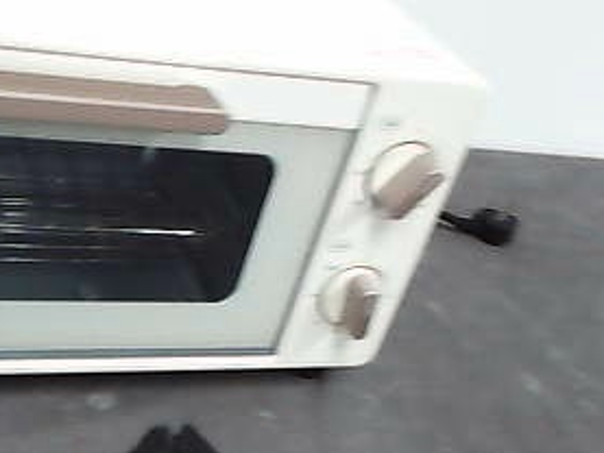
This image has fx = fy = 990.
farther one between the spot at (140,264) and the spot at (391,353):
spot at (391,353)
shallower of the oven at pixel (49,153) and the spot at (511,216):
oven at pixel (49,153)
the spot at (428,295) distance from lens (meters):
0.72
the spot at (491,31) depth beyond the spot at (563,312) (meters):
0.18
the spot at (415,223) distance to camera (meters):
0.52
the oven at pixel (49,153)–the spot at (428,295) distance (meters):
0.37
